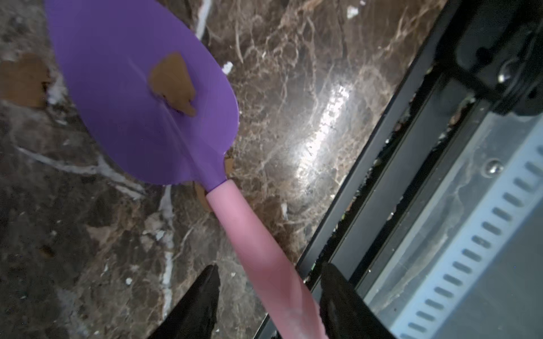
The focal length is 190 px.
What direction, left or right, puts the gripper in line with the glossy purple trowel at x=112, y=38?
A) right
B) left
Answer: B
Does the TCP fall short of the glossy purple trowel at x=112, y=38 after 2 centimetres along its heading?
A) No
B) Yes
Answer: B
